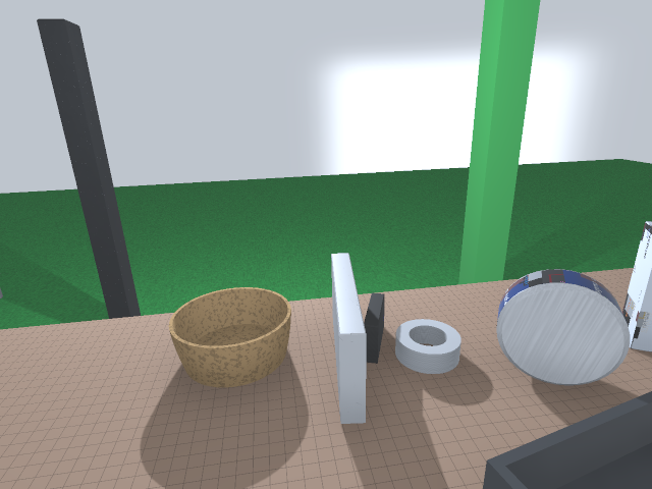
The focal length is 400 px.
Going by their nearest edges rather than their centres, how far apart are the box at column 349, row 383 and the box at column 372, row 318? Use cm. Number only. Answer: 0.5
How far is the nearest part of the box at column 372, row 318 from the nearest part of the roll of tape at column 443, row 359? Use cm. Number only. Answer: 1.3
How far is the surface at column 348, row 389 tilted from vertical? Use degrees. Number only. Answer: 0
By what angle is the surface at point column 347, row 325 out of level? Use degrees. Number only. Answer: 0
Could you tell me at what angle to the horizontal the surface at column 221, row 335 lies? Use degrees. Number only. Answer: 0
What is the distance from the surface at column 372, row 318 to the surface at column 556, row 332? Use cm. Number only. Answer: 13.7
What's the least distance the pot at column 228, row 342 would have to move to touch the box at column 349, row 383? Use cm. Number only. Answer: 3.7
